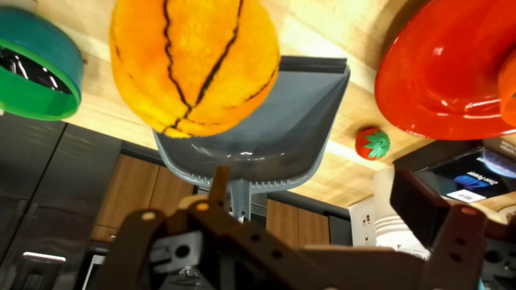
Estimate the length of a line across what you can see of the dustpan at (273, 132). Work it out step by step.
Physical size ≈ 23.7 cm
Endpoints: (189, 182), (344, 91)
Size in pixels = √((344 − 189)² + (182 − 91)²) = 180 px
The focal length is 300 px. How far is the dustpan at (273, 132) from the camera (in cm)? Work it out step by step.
Distance = focal length × physical size / size in pixels = 300 × 23.7 / 180 = 39.5 cm
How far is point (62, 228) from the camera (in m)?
1.92
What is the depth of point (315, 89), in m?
0.34
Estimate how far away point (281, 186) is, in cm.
41.0
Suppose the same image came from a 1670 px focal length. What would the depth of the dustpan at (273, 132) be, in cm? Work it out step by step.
Distance = focal length × physical size / size in pixels = 1670 × 23.7 / 180 = 219.9 cm
